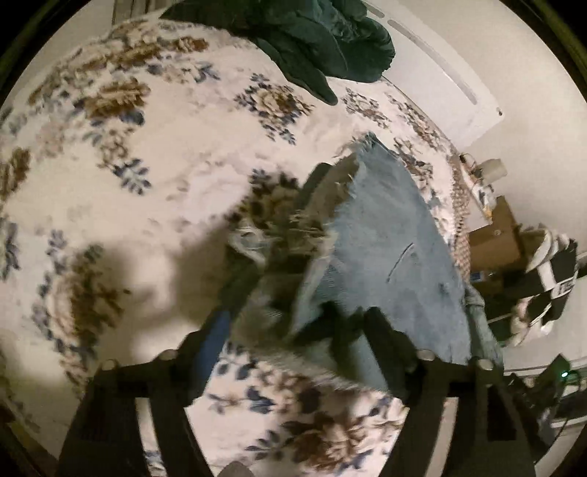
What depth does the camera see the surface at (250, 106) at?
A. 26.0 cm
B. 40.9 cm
B.
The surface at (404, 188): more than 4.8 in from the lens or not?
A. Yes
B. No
A.
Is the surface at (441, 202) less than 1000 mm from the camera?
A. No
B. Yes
B.
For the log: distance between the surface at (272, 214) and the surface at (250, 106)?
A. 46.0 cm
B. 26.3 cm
B.
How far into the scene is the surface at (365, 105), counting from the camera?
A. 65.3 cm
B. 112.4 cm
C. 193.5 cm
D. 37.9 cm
A.
